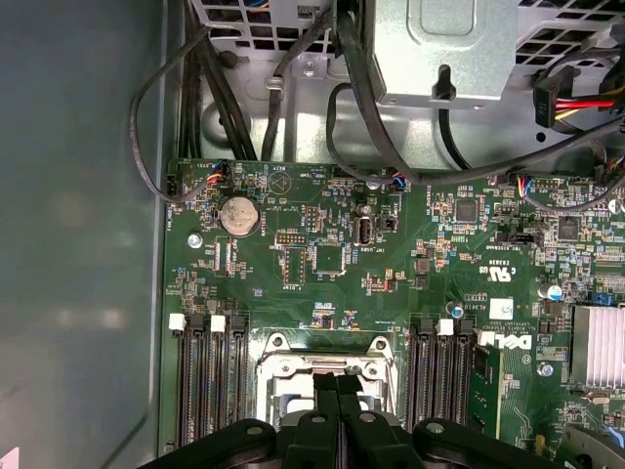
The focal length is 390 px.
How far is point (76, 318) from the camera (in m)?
0.133
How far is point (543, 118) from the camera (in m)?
0.181
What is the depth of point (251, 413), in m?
0.208
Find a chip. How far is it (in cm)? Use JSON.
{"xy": [465, 207], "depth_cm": 21.0}
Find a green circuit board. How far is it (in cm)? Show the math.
Position in the image: (346, 263)
Edge pixels: (163, 306), (572, 312)
Size in the image = √((572 − 163)² + (312 − 306)²) = 409 px
Actual size ≈ 22.5 cm
Distance from the camera = focal length × actual size / size in the image = 390 × 22.5 / 409 = 21.5 cm
